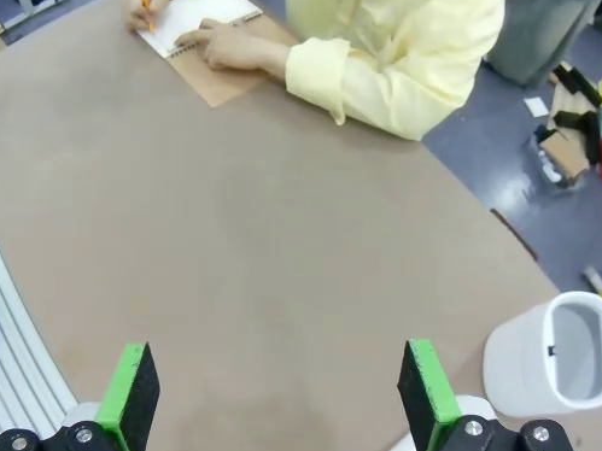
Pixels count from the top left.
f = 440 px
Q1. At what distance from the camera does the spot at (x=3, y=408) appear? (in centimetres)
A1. Around 52.9 cm

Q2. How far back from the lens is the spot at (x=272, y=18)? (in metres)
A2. Around 0.741 m

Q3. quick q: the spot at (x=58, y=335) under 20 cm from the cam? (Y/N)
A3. N

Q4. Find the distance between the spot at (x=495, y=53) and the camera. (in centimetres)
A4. Around 201.2 cm

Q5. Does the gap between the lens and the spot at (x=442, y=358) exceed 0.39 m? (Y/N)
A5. Y

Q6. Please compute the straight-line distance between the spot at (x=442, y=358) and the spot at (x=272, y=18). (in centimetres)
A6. Around 63.4 cm

